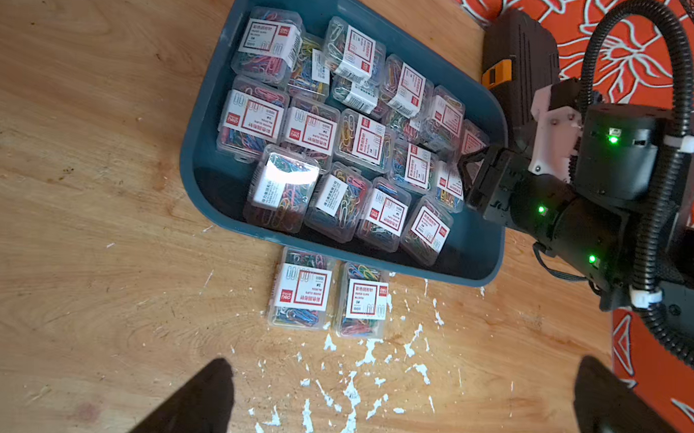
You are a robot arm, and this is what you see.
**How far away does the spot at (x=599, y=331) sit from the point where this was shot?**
0.607 meters.

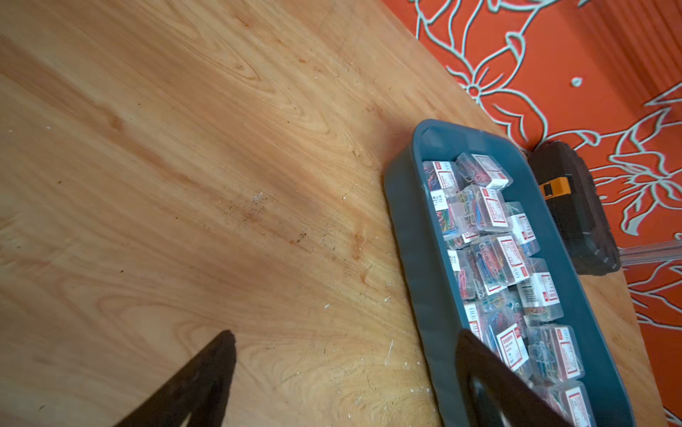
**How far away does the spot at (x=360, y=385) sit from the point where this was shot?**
0.195 meters.

